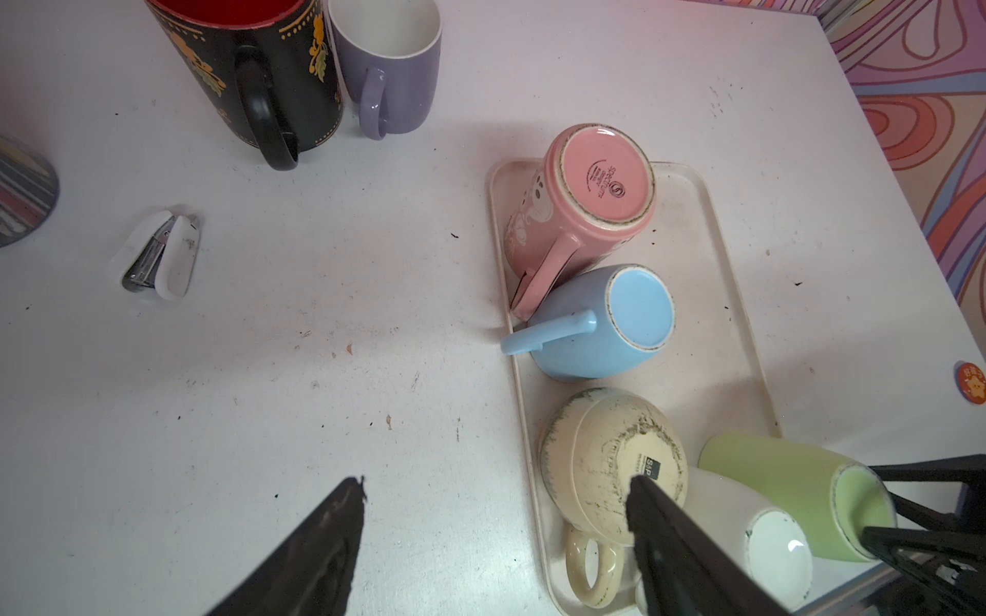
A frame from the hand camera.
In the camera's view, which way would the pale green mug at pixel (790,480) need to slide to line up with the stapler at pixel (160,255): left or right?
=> left
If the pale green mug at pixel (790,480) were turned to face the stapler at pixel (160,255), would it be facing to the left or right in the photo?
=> left
